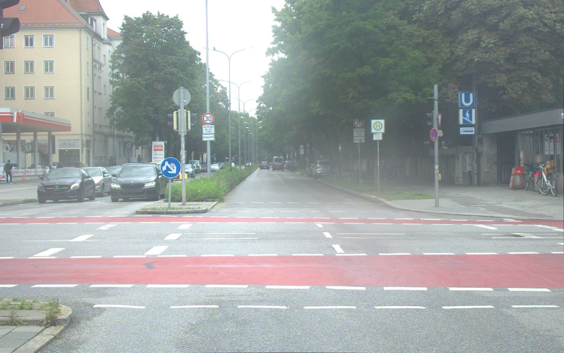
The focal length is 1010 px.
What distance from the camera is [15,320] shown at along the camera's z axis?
8.80m

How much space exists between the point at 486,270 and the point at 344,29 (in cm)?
3377

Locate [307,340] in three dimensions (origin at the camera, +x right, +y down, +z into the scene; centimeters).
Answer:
(24, 141, 857)

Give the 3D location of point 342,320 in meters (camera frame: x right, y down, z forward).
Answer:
(0.61, 1.41, 9.70)

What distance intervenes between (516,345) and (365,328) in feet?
4.54

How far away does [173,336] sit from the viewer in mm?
8759

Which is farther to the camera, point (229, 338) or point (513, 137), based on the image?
point (513, 137)

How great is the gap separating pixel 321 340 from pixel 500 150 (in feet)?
130

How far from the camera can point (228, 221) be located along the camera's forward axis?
24419mm

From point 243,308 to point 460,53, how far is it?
39250 millimetres

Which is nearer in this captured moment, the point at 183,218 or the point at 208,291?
the point at 208,291

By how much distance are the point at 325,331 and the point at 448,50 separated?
133 ft

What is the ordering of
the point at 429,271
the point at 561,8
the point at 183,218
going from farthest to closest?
the point at 561,8
the point at 183,218
the point at 429,271

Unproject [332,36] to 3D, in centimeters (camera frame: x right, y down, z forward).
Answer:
(245, -633, 4695)

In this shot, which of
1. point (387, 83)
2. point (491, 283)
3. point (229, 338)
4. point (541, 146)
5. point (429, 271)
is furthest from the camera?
point (387, 83)

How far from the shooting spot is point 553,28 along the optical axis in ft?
148

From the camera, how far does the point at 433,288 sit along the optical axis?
38.9 feet

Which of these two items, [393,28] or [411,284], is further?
[393,28]

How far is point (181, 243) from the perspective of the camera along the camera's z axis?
717 inches

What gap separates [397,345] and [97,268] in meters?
6.75

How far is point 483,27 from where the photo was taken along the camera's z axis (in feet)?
153

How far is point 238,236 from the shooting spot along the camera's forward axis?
19.7m

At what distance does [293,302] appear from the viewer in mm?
10888
